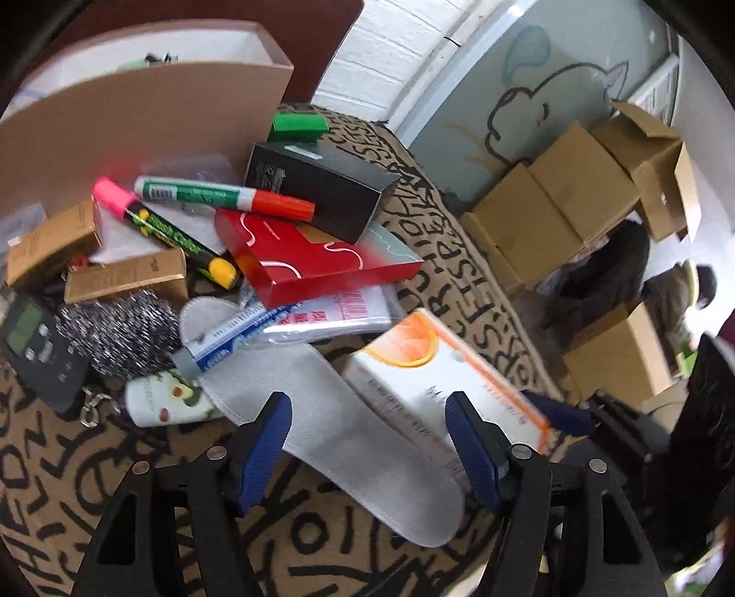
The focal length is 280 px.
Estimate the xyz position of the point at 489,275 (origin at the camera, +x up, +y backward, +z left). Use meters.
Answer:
(0.051, -0.316, -0.148)

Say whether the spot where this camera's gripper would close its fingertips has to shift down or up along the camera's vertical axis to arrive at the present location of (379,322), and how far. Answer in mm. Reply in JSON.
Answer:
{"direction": "up", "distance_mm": 32}

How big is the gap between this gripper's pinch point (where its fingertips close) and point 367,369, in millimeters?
11

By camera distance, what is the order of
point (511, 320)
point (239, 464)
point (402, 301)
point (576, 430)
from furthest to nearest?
point (511, 320) → point (402, 301) → point (576, 430) → point (239, 464)

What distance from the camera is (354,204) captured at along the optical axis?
0.528 feet

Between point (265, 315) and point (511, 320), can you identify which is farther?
point (511, 320)

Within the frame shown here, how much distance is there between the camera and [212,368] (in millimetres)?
124

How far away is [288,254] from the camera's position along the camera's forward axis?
146 mm

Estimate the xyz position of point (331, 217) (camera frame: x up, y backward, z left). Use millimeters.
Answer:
(63, -167, 22)

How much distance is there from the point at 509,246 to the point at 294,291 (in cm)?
86.6

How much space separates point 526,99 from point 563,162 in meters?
0.221

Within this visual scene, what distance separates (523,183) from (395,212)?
70.1 centimetres

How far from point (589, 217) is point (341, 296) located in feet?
2.659

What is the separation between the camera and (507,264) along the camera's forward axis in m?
0.820

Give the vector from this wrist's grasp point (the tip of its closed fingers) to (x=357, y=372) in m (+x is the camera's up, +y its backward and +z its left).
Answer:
(0.007, -0.011, 0.005)

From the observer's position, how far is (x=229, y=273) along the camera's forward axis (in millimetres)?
148

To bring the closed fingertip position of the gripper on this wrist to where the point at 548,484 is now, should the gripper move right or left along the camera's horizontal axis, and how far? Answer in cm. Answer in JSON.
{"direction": "right", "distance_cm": 4.7}

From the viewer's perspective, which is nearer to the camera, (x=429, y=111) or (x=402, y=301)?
(x=402, y=301)

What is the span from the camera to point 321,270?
148mm

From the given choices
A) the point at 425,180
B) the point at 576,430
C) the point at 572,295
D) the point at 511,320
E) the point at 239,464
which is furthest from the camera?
the point at 572,295

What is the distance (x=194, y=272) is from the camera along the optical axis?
0.499ft

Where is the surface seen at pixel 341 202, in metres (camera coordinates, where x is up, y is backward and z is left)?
(0.070, -0.161, 0.016)

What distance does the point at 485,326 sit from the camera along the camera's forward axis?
262 millimetres

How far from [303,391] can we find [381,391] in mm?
46

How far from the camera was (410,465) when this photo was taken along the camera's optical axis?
149mm

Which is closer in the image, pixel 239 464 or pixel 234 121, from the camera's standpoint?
pixel 239 464

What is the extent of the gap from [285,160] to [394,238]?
0.334 feet
